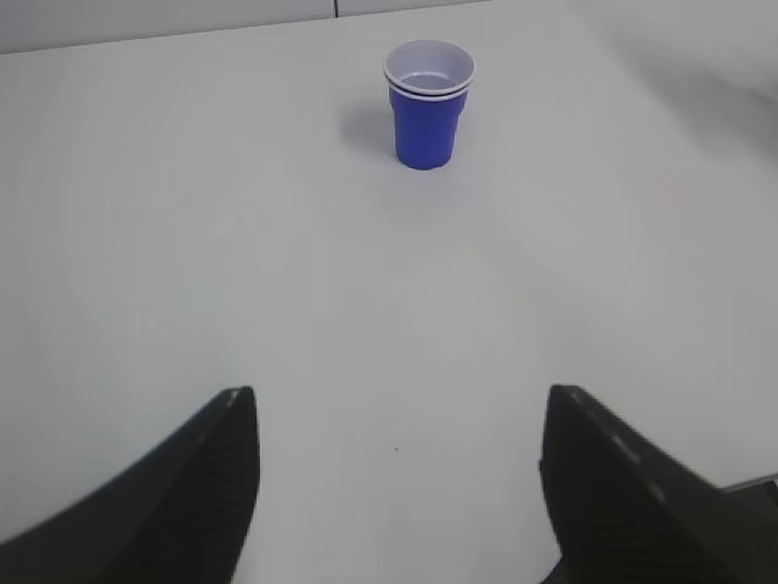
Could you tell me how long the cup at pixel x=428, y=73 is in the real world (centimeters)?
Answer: Approximately 10.5 cm.
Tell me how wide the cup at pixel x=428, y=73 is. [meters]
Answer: Approximately 0.057 m.
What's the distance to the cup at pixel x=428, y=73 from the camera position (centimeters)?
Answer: Approximately 51.3 cm.
